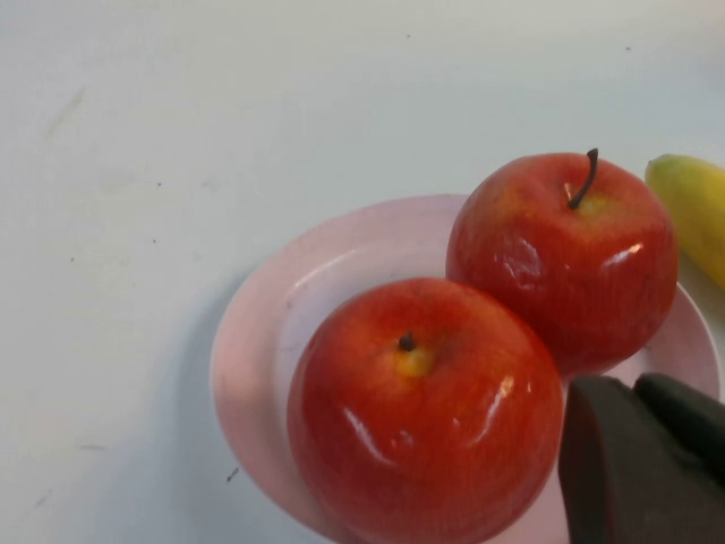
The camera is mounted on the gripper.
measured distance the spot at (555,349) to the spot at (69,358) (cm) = 20
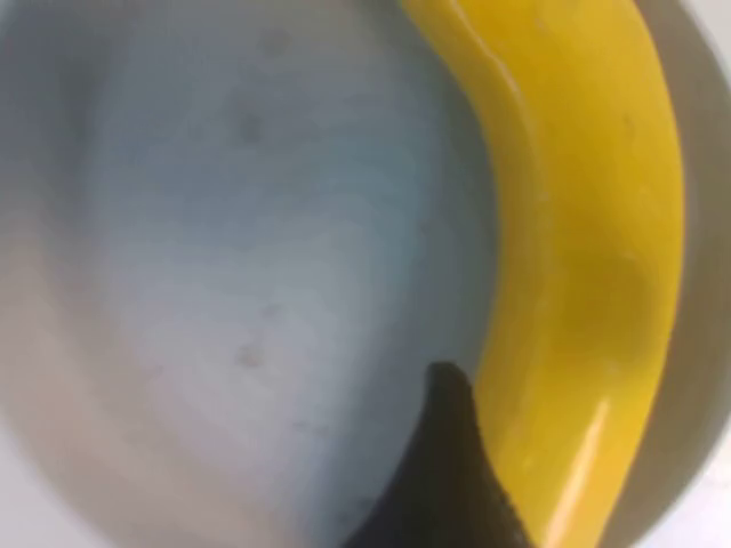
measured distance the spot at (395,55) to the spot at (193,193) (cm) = 6
